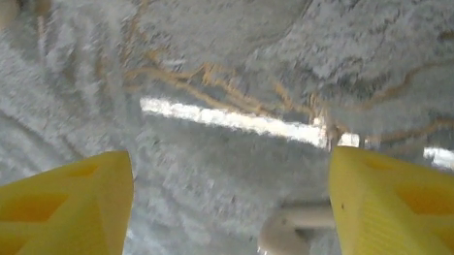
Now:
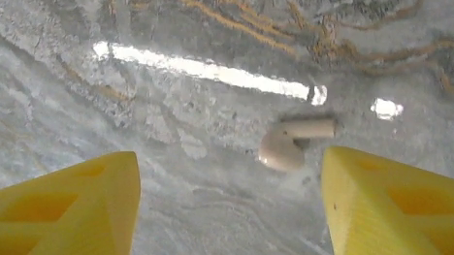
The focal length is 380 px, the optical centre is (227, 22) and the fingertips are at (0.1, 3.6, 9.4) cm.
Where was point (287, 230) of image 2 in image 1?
out of view
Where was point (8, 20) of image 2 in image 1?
[19, 103]
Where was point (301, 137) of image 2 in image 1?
[303, 226]
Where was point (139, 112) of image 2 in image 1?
[141, 194]
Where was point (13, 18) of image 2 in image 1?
[23, 101]
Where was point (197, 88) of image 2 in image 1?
[194, 171]
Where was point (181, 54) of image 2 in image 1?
[176, 136]
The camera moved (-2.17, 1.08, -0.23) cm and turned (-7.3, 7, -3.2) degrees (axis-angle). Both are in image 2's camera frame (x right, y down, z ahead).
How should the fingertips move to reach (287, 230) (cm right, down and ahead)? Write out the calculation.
In image 1: out of view, so can't triangulate
Depth by eye ≈ 16.9 cm
Right of the camera = (x − centre x) × depth ÷ focal length = (287 − 227) × 16.9 ÷ 380 = 2.7 cm
Down from the camera = (y − centre y) × depth ÷ focal length = (230 − 22) × 16.9 ÷ 380 = 9.3 cm
Offset = (right, down, depth) − fingertips = (2.7, 9.3, 16.9) − (0.1, 3.6, 9.4) = (2.6, 5.7, 7.5) cm
Between the fingers? no
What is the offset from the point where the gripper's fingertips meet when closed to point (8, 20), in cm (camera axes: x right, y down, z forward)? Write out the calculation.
In image 1: (19, 103)
Lens distortion: small
Without the rotation = (19, 103) rotated by (7.3, -7, 3.2) degrees = (-45, 44)
Shift in x = -45 − 8 = -53 px
Pixels from centre = -45 − 227 = -272 px
Depth = (focal length × move right − pixels from centre × move ahead) ÷ shift = (380 × (-2.17) − (-272) × (-0.23)) ÷ (-53) = (-824.6 − 62.56) ÷ (-53) = -887.16 ÷ (-53) = 16.7 cm
Right of the camera = (x − centre x) × depth ÷ focal length = (8 − 227) × 16.7 ÷ 380 = -9.6 cm
Down from the camera = (y − centre y) × depth ÷ focal length = (20 − 22) × 16.7 ÷ 380 = -0.1 cm
Offset = (right, down, depth) − fingertips = (-9.6, -0.1, 16.7) − (0.1, 3.6, 9.4) = (-9.7, -3.7, 7.3) cm
Between the fingers? no
